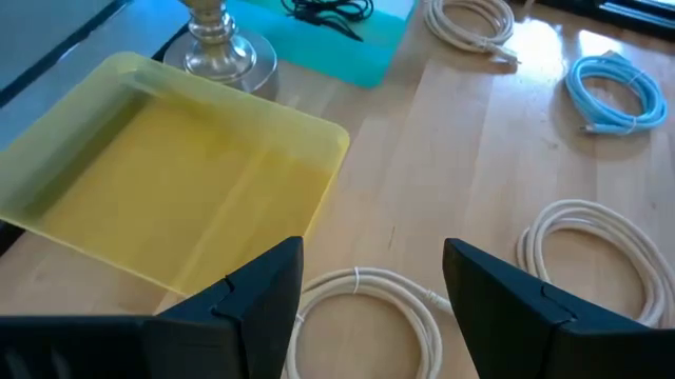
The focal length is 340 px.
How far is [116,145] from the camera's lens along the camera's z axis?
1.177 ft

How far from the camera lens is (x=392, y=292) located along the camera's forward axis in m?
0.301

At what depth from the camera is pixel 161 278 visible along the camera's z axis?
300 mm

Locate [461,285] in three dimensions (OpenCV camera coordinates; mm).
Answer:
(33, 25, 92)

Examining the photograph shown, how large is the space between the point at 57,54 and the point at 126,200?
1.757 metres

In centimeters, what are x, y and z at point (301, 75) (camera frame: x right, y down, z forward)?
(-5.1, -15.2, 43.9)

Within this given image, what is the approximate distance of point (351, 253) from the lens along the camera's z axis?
32.8 cm

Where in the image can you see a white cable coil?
[363,290]

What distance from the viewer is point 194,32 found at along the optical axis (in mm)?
347

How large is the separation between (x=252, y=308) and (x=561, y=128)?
1.605ft

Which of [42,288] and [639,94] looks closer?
[42,288]

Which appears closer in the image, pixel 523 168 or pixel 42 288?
pixel 42 288

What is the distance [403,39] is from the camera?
495mm

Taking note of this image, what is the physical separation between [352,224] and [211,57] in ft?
0.766

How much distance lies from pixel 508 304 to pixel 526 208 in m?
0.345

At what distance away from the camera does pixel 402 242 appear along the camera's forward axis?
338 mm

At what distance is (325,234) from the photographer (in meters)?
0.335

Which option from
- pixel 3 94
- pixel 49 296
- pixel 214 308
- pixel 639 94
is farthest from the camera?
pixel 3 94
